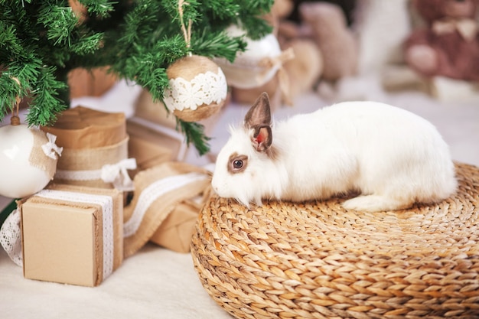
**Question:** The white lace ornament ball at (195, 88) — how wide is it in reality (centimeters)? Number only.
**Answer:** 7.8

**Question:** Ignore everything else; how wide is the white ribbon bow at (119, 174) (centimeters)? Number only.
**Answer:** 4.6

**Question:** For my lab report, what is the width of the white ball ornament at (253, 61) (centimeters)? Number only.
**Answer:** 9.4

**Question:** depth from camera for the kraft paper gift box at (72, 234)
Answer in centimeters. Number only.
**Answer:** 97.6

